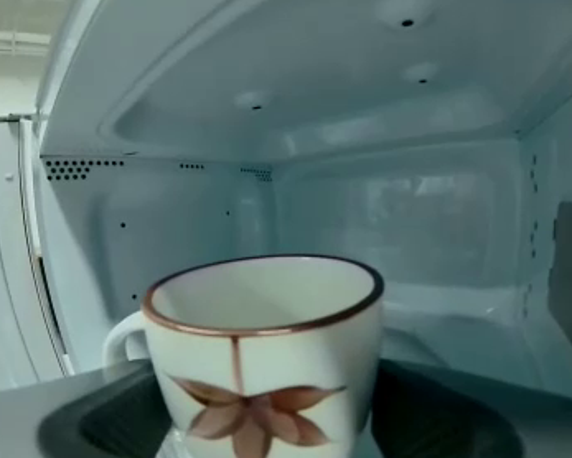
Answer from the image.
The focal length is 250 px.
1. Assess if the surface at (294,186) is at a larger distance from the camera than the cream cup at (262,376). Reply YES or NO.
YES
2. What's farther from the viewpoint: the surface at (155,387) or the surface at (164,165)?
That's the surface at (164,165).
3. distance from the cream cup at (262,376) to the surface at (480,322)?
approx 256 millimeters
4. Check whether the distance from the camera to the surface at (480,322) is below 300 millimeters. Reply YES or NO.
YES
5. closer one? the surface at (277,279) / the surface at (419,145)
The surface at (277,279), I think.
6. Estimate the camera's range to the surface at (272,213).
Looks like 331 millimeters.
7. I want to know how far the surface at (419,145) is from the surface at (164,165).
I'd say 244 millimeters.
